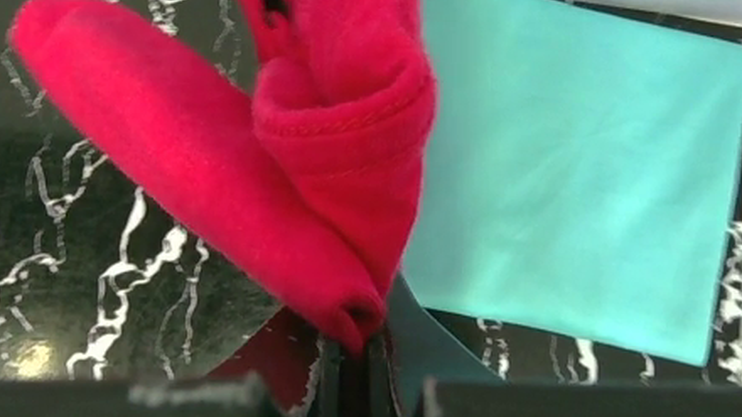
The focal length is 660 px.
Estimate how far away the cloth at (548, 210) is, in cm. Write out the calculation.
Actual size ≈ 19.5 cm
Endpoints: (524, 324), (591, 12)
Size in the image = √((591 - 524)² + (324 - 12)²) = 319 px
Depth = focal length · actual size / size in the image = 660 · 19.5 / 319 = 40.3 cm
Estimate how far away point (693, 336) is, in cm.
38.6
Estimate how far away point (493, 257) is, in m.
0.388
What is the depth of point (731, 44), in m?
0.412
